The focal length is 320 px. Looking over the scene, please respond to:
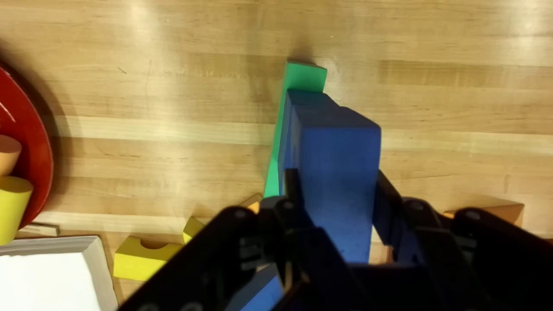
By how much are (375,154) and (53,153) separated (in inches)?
15.81

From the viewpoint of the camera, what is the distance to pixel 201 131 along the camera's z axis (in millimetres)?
379

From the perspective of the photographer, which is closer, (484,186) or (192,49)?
(192,49)

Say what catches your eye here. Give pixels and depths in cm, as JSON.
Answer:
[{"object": "green arch", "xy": [305, 77], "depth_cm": 28.4}]

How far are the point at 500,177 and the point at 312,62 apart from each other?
278 millimetres

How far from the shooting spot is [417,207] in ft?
0.410

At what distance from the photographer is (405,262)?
4.41 inches

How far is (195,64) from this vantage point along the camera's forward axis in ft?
1.159

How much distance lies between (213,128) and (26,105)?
0.204 meters

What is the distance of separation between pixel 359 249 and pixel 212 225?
8.2cm

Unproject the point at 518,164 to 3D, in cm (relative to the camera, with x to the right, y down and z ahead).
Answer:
(30.0, 1.1, 39.4)

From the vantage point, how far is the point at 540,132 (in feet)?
1.248

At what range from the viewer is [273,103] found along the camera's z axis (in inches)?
14.49

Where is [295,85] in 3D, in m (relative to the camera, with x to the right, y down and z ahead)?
(0.017, -0.063, 0.286)

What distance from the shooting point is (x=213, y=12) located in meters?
0.337

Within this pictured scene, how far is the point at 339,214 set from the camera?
0.498 feet

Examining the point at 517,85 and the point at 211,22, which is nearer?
the point at 211,22
